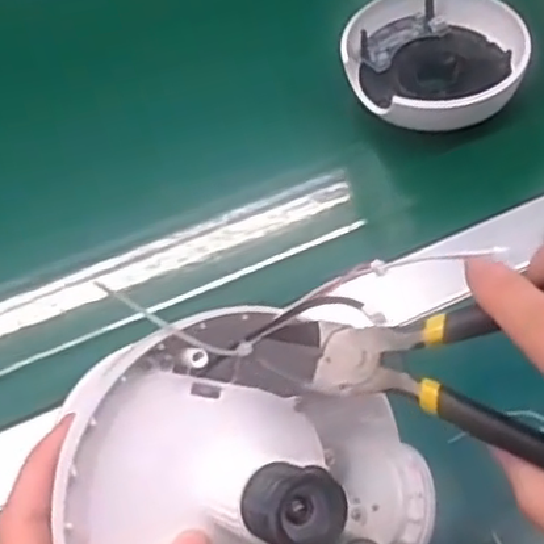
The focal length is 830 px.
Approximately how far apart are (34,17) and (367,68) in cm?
61.4

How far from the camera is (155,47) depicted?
3.460ft

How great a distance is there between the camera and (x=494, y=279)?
238mm

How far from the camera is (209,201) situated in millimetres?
1114

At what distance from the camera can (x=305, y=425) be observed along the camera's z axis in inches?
11.36

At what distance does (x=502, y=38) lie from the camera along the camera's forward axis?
53.9cm

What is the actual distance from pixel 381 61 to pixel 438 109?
0.065 m

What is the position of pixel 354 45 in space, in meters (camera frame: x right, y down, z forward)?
(0.054, -0.149, 0.539)

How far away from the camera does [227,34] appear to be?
3.394 feet

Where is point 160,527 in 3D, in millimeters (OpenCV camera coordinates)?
(-34, 80, 266)

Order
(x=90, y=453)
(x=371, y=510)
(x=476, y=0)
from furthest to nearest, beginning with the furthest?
(x=476, y=0) → (x=371, y=510) → (x=90, y=453)

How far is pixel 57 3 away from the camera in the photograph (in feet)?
3.323

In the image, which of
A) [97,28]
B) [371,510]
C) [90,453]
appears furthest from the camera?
[97,28]

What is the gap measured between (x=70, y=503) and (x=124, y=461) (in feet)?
0.064

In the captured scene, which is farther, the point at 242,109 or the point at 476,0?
the point at 242,109

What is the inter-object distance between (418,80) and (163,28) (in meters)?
0.576

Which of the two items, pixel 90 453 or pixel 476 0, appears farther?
pixel 476 0

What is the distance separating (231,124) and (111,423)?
86.5cm

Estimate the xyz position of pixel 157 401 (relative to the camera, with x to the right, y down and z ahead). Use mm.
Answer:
(-35, 40, 265)

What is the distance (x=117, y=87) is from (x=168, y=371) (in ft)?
2.862

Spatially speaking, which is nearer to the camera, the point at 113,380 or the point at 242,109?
the point at 113,380

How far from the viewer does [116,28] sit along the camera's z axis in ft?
3.419

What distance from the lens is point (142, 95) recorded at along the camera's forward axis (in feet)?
3.564
